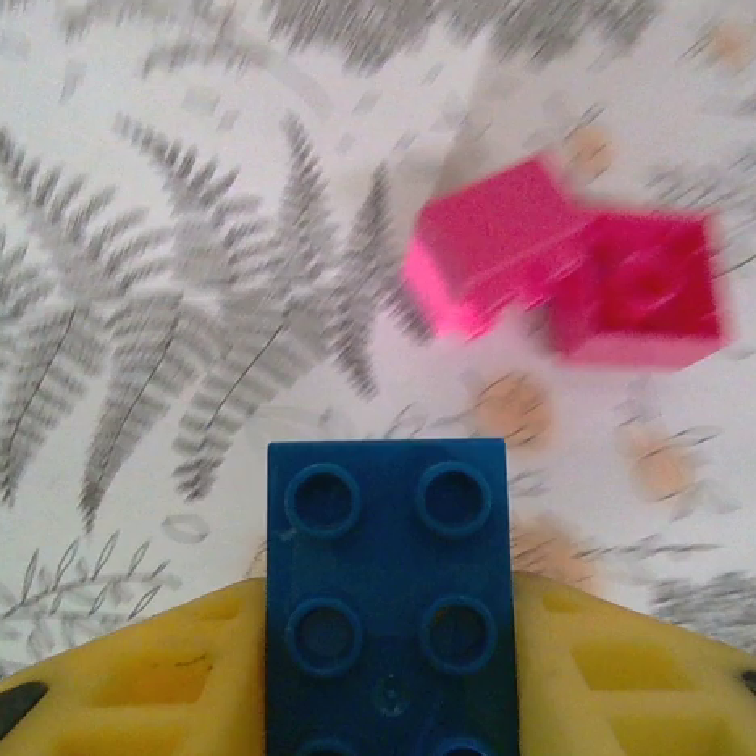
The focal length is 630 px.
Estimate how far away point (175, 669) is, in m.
0.071
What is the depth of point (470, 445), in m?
0.086
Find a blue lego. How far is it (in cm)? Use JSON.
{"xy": [391, 604], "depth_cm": 8.0}
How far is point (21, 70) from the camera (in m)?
0.163
